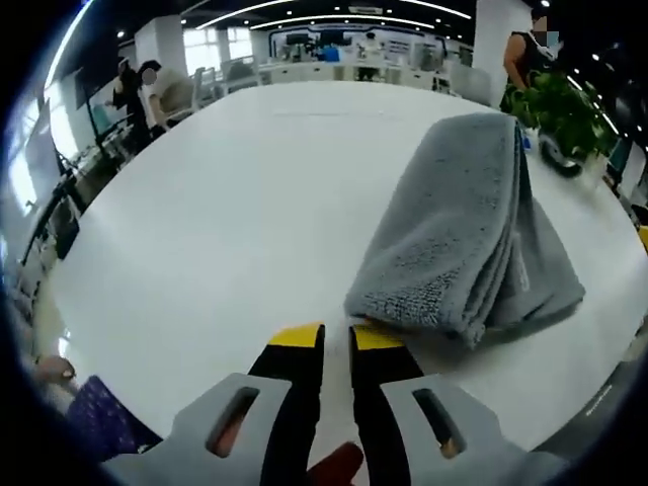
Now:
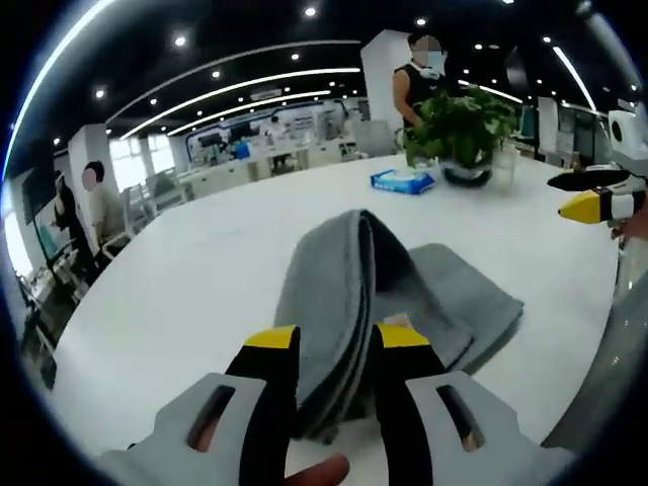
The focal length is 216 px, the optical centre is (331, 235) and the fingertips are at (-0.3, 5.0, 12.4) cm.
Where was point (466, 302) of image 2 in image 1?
[554, 258]
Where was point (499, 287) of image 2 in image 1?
[571, 263]
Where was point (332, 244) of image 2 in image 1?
[484, 138]
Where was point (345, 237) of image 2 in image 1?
[500, 139]
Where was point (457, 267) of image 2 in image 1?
[549, 227]
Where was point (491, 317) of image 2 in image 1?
[565, 285]
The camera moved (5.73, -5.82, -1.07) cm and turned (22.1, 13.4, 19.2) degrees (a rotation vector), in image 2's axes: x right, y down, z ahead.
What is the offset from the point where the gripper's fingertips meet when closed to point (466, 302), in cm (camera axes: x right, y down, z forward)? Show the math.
In image 1: (554, 258)
Lens distortion: too large to triangulate
Depth ≈ 18.8 cm
Right of the camera ≈ 14.3 cm
Down from the camera ≈ 7.0 cm
From the fingertips = (right, down, depth) - fingertips = (14.3, 7.0, 18.8) - (-0.3, 5.0, 12.4) = (14.6, 2.0, 6.4) cm
Between the fingers? no
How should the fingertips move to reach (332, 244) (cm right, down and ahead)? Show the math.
In image 1: (484, 138)
Lens distortion: too large to triangulate
Depth ≈ 16.8 cm
Right of the camera = (x - centre x) × depth / focal length = (332 - 331) × 16.8 / 216 = 0.1 cm
Down from the camera = (y - centre y) × depth / focal length = (244 - 235) × 16.8 / 216 = 0.7 cm
From the fingertips = (right, down, depth) - fingertips = (0.1, 0.7, 16.8) - (-0.3, 5.0, 12.4) = (0.4, -4.3, 4.4) cm
Between the fingers? no
